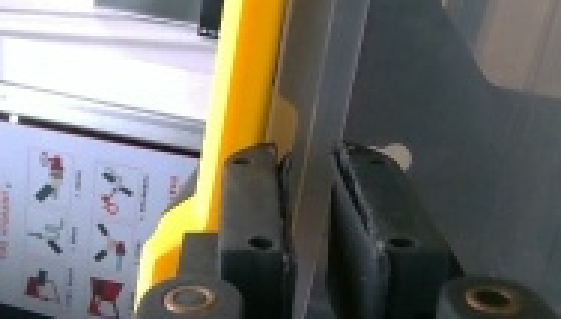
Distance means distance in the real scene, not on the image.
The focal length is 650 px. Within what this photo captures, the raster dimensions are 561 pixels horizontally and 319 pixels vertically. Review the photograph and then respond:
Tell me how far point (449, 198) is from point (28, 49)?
1.30 m

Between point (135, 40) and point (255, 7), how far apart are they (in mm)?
1417

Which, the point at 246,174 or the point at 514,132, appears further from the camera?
the point at 514,132

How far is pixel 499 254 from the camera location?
0.399 feet

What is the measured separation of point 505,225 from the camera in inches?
4.68

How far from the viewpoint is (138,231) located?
134.6cm

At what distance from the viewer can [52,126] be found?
4.298 feet

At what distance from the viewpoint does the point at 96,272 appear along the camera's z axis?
138.8cm

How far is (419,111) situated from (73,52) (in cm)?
125.6

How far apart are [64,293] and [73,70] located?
1.644ft

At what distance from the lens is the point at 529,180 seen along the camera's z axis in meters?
0.11

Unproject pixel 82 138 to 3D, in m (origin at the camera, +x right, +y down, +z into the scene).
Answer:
(-0.409, -0.043, 1.309)

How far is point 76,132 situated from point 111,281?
1.101ft

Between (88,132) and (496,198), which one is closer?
(496,198)

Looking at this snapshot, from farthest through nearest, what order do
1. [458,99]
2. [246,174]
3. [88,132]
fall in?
[88,132] > [458,99] > [246,174]

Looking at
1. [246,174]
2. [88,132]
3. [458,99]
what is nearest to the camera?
[246,174]

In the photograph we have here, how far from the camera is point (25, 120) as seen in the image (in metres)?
1.31

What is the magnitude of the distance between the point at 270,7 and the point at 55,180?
1.35 metres

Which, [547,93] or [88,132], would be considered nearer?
[547,93]

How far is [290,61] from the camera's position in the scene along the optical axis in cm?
9.2

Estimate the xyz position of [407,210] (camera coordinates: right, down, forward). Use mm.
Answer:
(16, 7, 86)

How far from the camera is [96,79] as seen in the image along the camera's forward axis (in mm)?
1276

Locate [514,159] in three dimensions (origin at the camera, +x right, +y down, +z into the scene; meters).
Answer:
(0.040, 0.000, 0.113)
